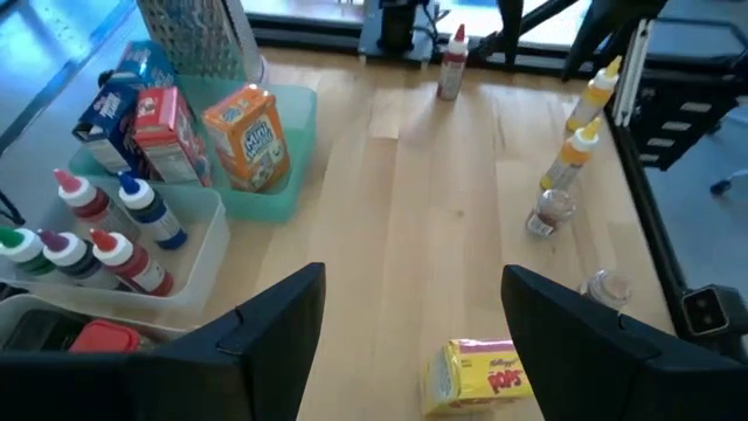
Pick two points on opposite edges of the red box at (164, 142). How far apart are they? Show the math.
Real size ≈ 6.3 cm
Edge pixels: (143, 152), (194, 130)
Size in pixels = sqrt((194 - 143)^2 + (152 - 130)^2) = 56 px
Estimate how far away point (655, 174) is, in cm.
164.0
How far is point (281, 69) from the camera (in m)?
0.638
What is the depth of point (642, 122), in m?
0.702
